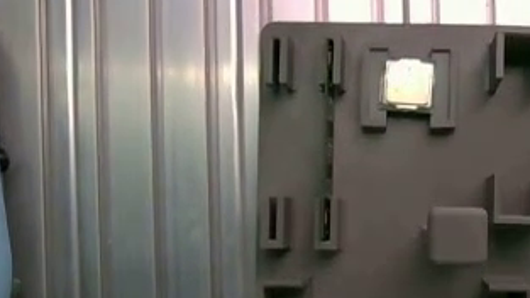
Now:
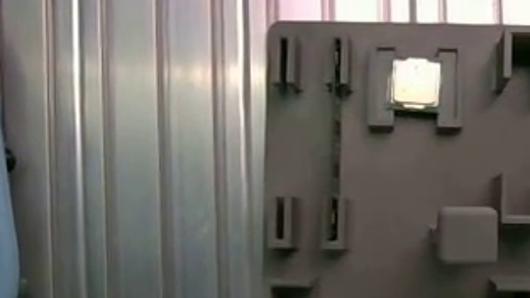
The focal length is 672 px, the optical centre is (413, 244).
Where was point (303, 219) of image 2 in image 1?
[296, 219]
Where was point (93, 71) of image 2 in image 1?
[87, 73]
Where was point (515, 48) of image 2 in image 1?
[508, 48]
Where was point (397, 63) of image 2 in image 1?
[389, 64]
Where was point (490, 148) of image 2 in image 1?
[483, 148]
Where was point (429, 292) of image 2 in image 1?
[422, 292]
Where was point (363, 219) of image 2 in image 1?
[356, 219]
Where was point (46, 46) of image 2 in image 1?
[40, 47]
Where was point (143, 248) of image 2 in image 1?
[136, 248]
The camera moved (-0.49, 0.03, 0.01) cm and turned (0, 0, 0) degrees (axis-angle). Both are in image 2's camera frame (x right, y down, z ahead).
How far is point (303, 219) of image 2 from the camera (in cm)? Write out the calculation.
Match in image 1: (296, 219)
Lens distortion: small
Corrected for the turn = (296, 219) rotated by (0, 0, 0) degrees = (296, 219)
Shift in x = 296 - 303 = -7 px, too small to triangulate
Depth ≈ 46.5 cm
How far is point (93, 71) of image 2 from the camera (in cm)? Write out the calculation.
Match in image 1: (87, 73)
Lens distortion: small
Corrected for the turn = (87, 73) rotated by (0, 0, 0) degrees = (87, 73)
Shift in x = 87 - 93 = -6 px, too small to triangulate
Depth ≈ 47.6 cm
